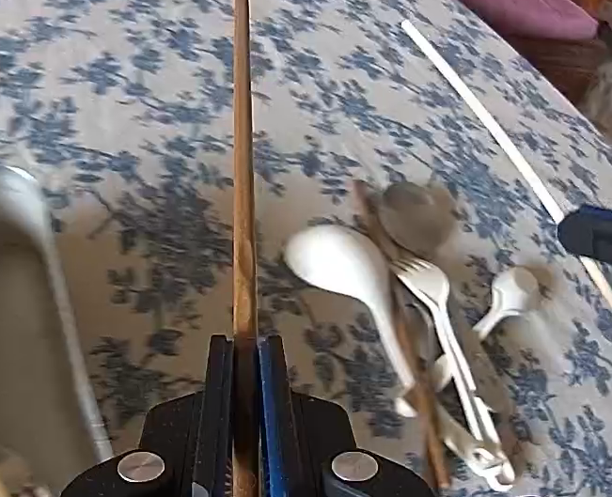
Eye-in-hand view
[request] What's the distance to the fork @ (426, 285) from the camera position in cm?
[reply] 30.9 cm
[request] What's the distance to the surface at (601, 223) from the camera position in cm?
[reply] 21.3 cm
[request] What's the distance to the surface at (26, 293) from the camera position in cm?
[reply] 26.0 cm
